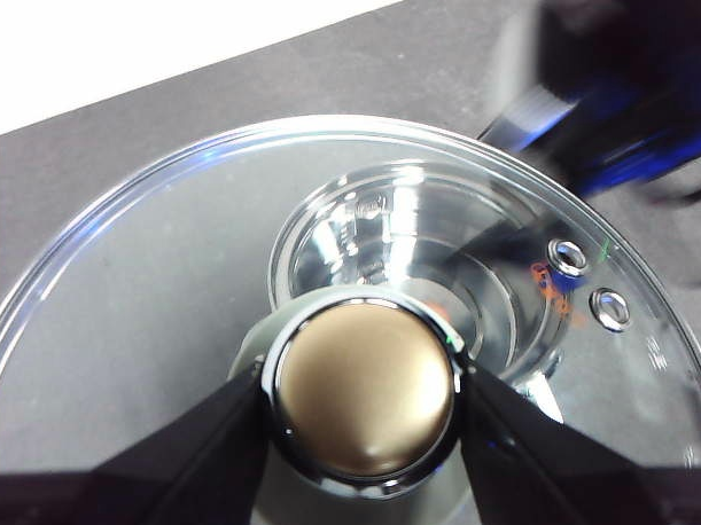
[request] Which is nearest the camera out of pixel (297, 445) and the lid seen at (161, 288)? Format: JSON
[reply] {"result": "pixel (297, 445)"}
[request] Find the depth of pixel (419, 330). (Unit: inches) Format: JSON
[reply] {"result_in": 4}
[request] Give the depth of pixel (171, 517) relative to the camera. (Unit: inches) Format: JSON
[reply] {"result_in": 2}
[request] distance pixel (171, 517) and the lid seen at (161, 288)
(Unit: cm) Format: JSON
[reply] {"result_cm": 54}
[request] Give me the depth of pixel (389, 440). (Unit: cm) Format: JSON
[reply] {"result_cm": 9}
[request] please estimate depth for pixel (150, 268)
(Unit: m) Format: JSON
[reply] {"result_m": 0.58}
